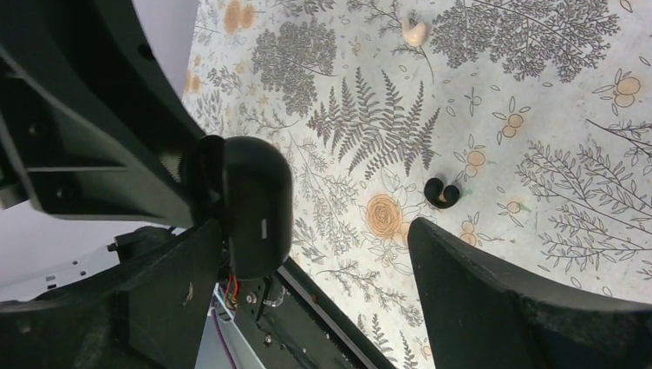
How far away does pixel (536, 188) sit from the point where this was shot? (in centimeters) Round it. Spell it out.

Twenty-five centimetres.

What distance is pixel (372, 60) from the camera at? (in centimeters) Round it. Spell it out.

Thirty-four centimetres.

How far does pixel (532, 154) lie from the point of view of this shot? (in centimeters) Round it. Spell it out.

Twenty-five centimetres.

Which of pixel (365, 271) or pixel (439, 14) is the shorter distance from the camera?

Pixel (439, 14).

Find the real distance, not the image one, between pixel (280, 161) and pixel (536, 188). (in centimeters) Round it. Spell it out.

Nineteen centimetres.

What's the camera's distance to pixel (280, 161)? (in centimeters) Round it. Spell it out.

Fifteen centimetres.

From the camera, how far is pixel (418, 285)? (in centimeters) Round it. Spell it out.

Fourteen centimetres.

